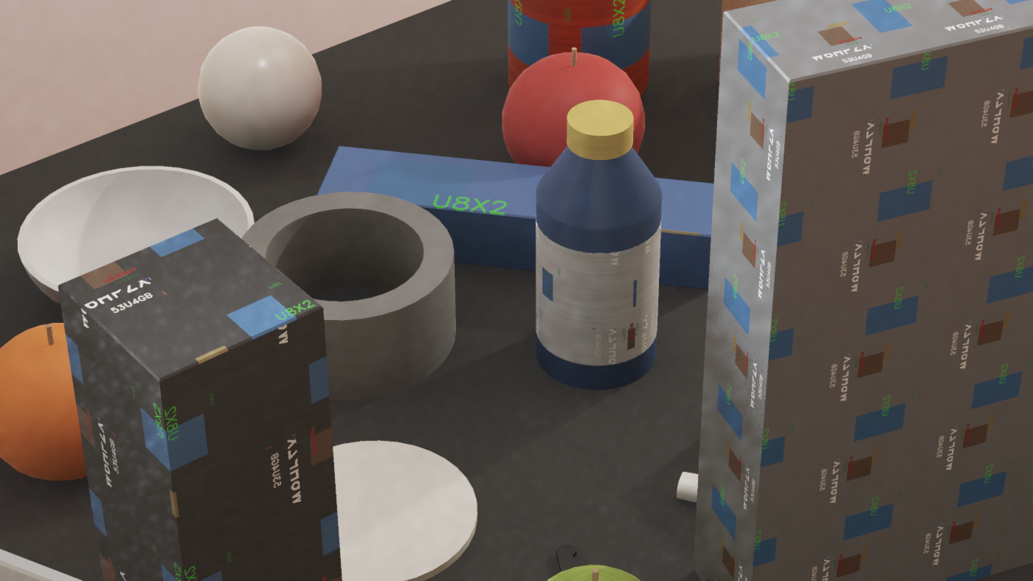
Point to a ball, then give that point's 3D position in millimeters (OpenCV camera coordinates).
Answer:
[260, 88], at (-135, -106, 1239)

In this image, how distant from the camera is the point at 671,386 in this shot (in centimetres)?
111.9

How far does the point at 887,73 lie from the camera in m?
0.828

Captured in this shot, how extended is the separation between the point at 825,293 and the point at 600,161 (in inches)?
8.04

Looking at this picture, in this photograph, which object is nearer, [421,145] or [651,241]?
[651,241]

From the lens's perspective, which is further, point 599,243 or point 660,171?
point 660,171

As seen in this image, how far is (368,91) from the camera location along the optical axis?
4.369ft

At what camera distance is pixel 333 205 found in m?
1.158

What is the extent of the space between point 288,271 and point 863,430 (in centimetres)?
34.6

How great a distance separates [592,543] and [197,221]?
0.302 metres

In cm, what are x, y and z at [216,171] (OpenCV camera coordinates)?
(-16.2, -6.4, 126.8)

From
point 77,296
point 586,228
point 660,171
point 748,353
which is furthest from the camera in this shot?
point 660,171

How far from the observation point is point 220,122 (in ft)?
4.112

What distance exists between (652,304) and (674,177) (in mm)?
170

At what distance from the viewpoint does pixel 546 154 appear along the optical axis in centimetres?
121.2

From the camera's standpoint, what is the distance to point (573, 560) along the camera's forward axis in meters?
1.020

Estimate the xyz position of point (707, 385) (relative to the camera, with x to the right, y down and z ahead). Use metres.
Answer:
(0.077, 0.038, 0.953)

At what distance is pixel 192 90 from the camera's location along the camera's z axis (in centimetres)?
164.3
